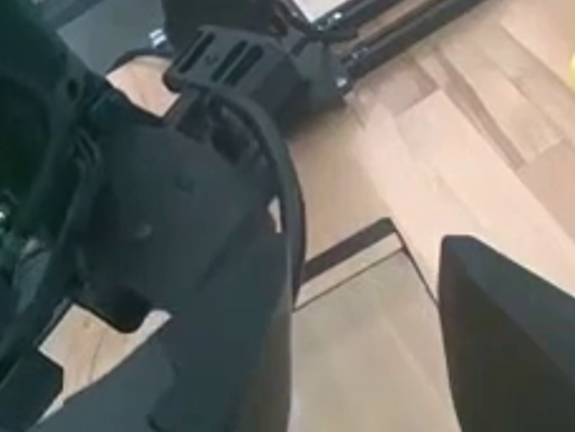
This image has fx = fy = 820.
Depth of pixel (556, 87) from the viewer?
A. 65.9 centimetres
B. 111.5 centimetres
A.
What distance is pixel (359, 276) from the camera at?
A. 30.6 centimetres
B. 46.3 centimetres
B.
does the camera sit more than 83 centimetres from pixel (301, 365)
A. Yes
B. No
B.
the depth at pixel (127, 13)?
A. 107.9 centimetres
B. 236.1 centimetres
B.
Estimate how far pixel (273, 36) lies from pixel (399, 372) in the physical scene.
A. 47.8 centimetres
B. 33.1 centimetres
B.
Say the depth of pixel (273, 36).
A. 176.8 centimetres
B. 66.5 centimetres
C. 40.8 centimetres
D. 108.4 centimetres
B.
